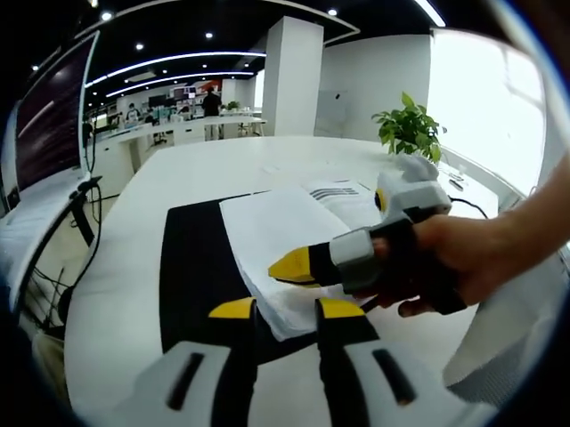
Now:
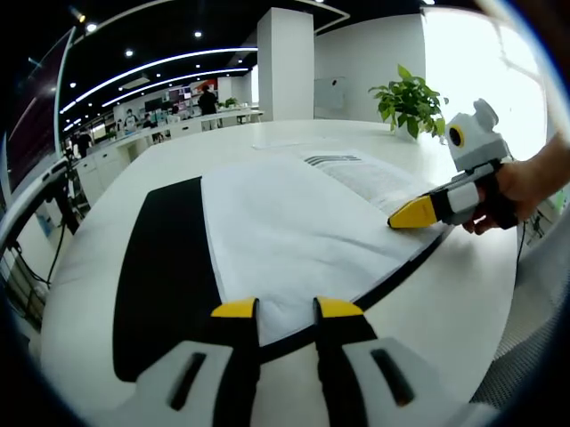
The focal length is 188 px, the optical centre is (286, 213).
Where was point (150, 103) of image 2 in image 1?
[154, 99]
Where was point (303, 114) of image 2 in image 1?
[305, 126]
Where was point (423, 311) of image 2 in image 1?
[392, 326]
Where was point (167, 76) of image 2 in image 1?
[173, 72]
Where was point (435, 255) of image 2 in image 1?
hidden
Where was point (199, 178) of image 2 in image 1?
[218, 201]
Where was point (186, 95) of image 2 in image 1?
[191, 95]
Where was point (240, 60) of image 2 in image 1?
[247, 65]
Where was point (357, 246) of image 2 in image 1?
hidden
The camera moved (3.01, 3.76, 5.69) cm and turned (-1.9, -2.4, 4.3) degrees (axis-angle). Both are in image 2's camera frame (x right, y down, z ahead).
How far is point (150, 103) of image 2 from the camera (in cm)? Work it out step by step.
In image 1: (154, 99)
Lens distortion: too large to triangulate
Depth ~ 361.2 cm
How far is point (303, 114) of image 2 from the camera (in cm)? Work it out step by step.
In image 1: (305, 126)
Lens distortion: too large to triangulate
Depth ~ 272.5 cm
